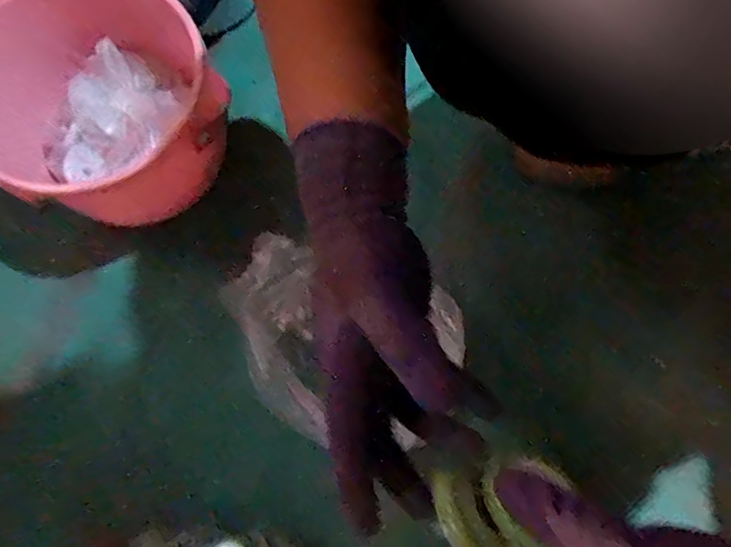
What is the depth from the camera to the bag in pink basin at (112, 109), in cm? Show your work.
Edge pixels: (106, 36), (106, 178)
True span parallel to the image plane ≈ 14.7 cm
Span in the image = 178 - 36 = 142 px
Focal length ≈ 490 px
Depth = focal length × true span / span in the image = 490 × 14.7 / 142 = 50.7 cm
